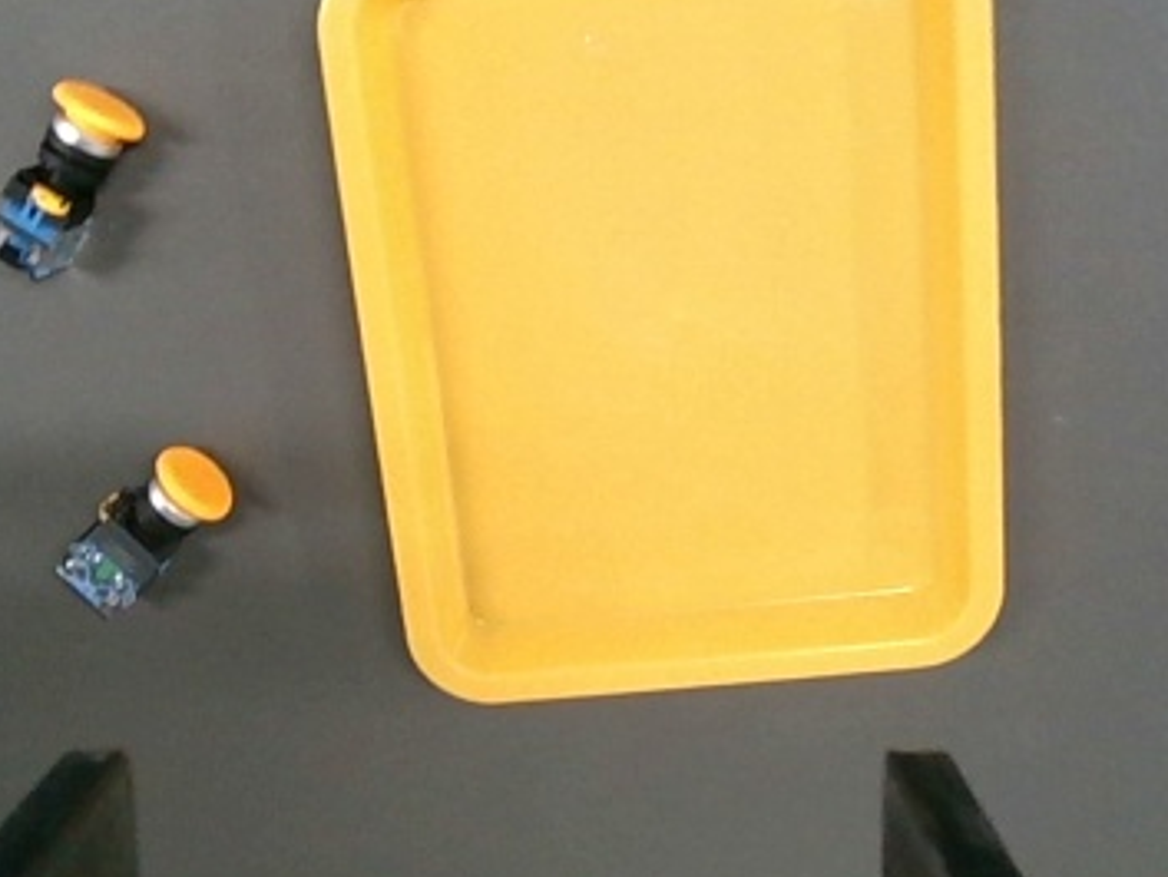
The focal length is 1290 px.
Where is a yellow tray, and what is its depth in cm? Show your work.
Pixel: (676, 292)
Edge pixels: (360, 327), (999, 268)
Size in pixels = √((999 - 360)² + (327 - 268)²) = 642 px
Real size ≈ 26.6 cm
Depth = focal length × real size / size in pixels = 1290 × 26.6 / 642 = 53.4 cm
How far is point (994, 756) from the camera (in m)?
0.61
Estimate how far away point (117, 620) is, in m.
0.61
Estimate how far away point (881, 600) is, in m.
0.59
